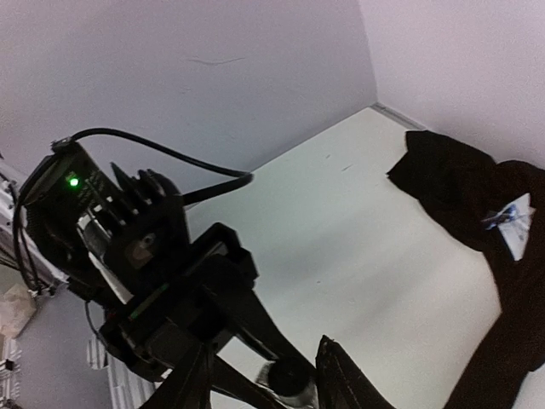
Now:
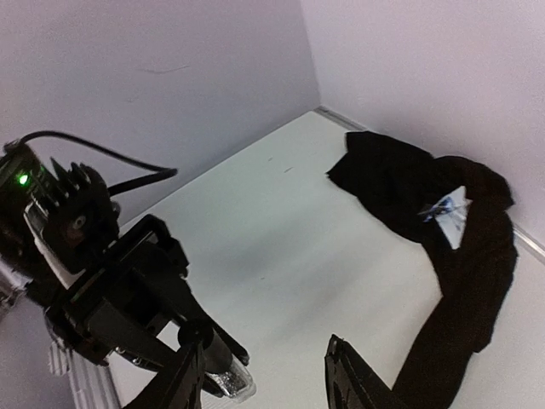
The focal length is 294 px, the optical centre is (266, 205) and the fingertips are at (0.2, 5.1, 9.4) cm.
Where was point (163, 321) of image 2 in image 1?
[226, 337]
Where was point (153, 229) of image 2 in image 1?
[223, 239]
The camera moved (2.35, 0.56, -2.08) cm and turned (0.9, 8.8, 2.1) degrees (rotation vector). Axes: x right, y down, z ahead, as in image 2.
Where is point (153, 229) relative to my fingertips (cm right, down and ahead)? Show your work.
Match in image 1: (223, 239)
Lens distortion: too large to triangulate
Depth by eye ≈ 18.7 cm
Right of the camera ≈ -7.6 cm
Down from the camera ≈ 1.6 cm
Offset = (right, down, depth) - fingertips = (-7.6, 1.6, 18.7) - (0.2, 5.1, 9.4) = (-7.8, -3.5, 9.3) cm
Is that point where the fingertips would close? no
